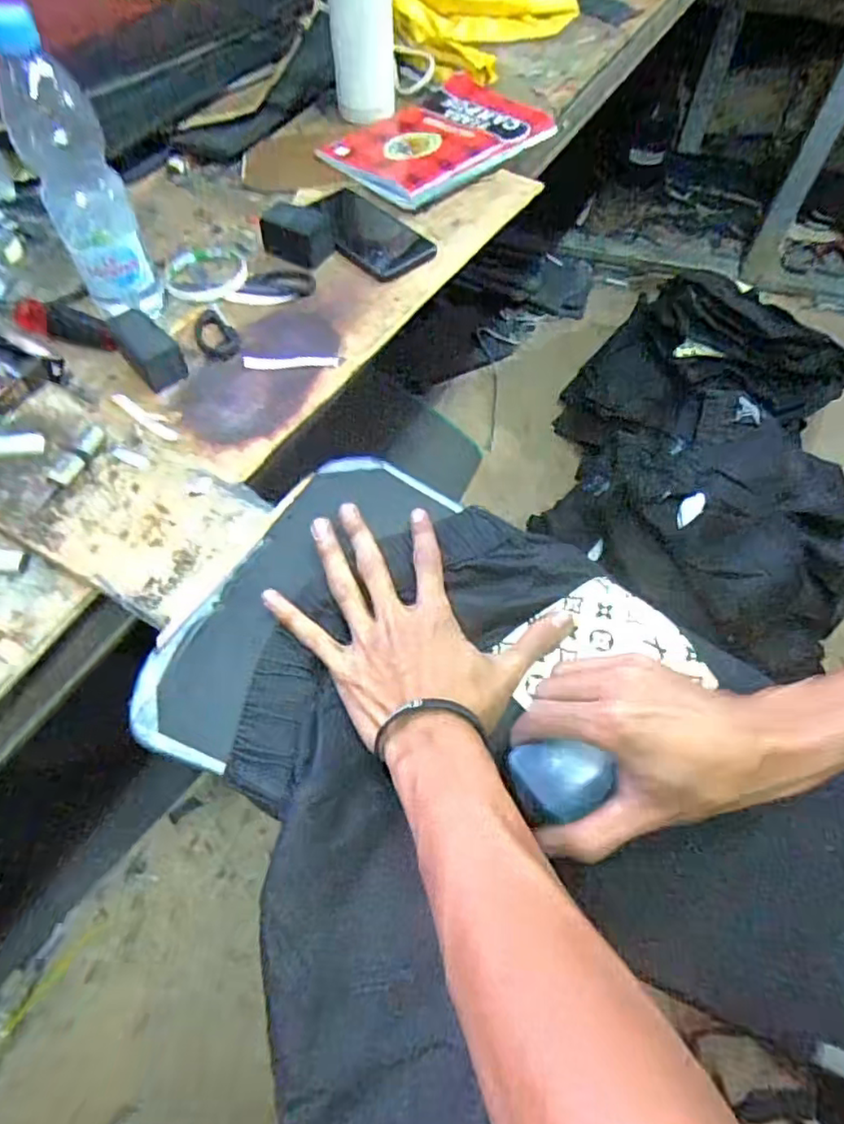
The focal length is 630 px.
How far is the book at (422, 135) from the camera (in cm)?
78.0
